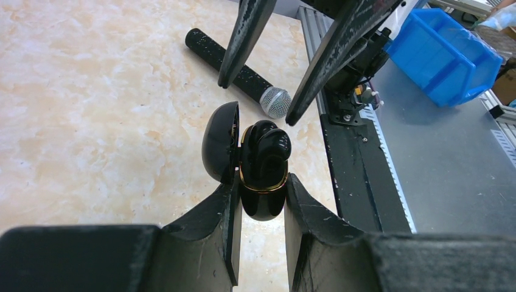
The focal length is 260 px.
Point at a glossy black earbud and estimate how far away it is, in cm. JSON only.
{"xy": [268, 143], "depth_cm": 11.2}
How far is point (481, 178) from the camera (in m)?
0.527
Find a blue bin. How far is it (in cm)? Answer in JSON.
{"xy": [444, 51], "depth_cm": 57.7}
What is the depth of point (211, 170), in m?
0.111
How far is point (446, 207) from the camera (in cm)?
45.5
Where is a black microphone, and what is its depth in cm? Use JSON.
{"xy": [251, 82], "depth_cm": 44.5}
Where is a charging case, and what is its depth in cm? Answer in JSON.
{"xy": [263, 204], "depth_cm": 11.6}
